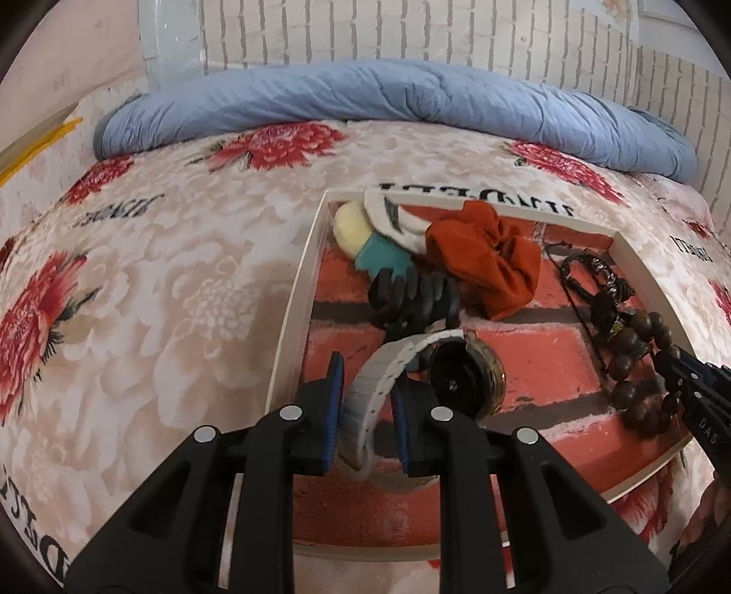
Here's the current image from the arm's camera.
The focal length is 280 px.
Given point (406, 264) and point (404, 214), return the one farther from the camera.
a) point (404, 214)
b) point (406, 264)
a
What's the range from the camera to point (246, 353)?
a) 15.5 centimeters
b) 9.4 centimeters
a
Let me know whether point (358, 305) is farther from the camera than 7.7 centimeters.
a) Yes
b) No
a
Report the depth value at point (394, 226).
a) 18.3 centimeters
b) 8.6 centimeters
a
